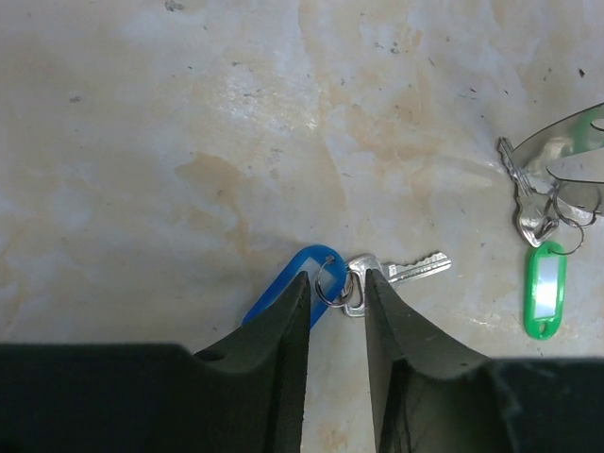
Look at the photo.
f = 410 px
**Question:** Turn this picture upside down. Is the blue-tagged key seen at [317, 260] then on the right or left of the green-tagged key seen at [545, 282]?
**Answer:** right

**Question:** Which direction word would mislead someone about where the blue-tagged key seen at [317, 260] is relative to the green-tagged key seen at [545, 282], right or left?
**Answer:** right

